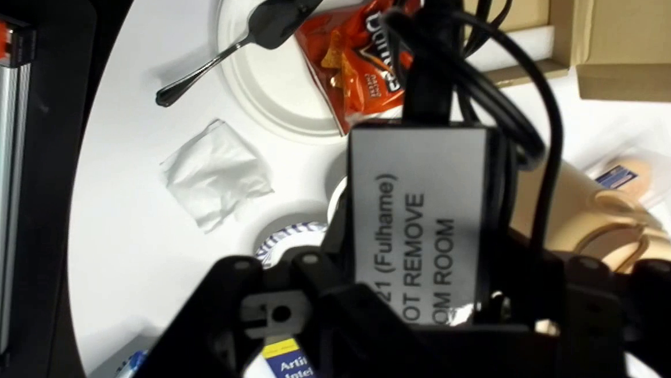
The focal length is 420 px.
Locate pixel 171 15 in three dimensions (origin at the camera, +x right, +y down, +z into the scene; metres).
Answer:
(-0.165, -0.175, 0.424)

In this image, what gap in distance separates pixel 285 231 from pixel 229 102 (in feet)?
0.564

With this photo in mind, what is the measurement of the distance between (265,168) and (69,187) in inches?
9.04

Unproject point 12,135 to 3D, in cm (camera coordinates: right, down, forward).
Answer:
(-33.7, -5.6, 44.1)

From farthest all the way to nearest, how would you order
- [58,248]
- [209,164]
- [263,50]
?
1. [58,248]
2. [209,164]
3. [263,50]

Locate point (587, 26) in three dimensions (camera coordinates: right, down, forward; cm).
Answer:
(25.0, -16.1, 41.9)

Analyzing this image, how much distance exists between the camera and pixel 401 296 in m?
0.138

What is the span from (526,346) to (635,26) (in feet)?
1.394

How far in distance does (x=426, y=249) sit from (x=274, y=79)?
374 millimetres

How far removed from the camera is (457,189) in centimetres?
13.2

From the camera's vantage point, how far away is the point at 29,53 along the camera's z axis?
0.423 metres

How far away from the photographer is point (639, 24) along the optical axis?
38.8 cm

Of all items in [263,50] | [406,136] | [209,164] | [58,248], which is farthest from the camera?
[58,248]

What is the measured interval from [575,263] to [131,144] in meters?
0.476

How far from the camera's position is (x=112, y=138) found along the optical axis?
0.476 metres

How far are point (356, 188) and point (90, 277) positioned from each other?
0.547 m

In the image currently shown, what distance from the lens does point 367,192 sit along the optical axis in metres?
0.134

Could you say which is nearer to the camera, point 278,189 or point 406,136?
point 406,136

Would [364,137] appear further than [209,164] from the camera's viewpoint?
No

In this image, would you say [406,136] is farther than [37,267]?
No

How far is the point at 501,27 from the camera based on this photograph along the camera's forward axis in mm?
457

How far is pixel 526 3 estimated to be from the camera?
447 mm

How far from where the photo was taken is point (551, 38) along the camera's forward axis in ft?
1.508
